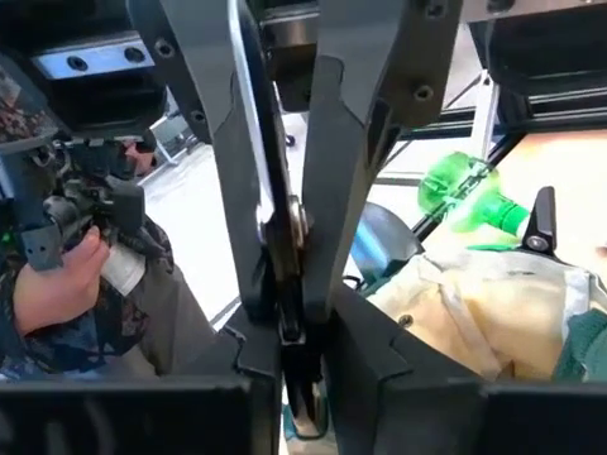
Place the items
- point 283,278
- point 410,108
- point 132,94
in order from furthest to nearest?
point 132,94
point 410,108
point 283,278

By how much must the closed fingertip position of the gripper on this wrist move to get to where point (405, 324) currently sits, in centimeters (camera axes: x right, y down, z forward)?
(6.8, 4.7, 17.4)

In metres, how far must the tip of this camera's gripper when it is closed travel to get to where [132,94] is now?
0.094

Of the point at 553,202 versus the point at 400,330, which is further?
the point at 553,202

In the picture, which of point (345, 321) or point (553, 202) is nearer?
point (345, 321)

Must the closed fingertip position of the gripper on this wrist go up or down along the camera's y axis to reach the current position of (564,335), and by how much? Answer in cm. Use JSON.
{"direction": "down", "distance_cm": 4.3}

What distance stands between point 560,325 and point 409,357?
0.226 metres

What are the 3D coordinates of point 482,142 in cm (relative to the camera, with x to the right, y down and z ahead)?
(24.9, -12.0, 59.9)

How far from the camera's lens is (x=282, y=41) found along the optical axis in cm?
11.0

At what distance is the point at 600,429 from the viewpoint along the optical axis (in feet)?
0.123

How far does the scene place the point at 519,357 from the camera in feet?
0.974

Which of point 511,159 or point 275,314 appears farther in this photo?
point 511,159

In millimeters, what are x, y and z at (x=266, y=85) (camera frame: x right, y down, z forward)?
(-7, -26, 75)

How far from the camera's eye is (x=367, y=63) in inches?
3.22

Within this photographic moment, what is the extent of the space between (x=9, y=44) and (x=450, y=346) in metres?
0.301

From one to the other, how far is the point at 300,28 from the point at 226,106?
0.126 feet

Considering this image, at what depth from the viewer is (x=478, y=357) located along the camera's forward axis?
31.0 centimetres

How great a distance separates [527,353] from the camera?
285mm

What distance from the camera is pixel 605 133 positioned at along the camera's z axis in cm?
55.0

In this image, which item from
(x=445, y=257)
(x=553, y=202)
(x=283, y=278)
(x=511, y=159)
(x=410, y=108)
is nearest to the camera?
(x=283, y=278)

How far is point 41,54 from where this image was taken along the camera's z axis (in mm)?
117

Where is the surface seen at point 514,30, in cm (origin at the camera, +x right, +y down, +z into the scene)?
(5.9, -5.5, 12.0)

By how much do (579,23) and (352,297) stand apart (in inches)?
3.80

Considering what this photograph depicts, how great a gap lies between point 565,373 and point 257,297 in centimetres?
20.7

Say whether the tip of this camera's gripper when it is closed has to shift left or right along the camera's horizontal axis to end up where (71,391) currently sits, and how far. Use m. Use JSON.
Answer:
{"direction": "left", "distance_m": 0.019}

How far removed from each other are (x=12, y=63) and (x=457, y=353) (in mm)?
305

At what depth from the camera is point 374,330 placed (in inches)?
2.98
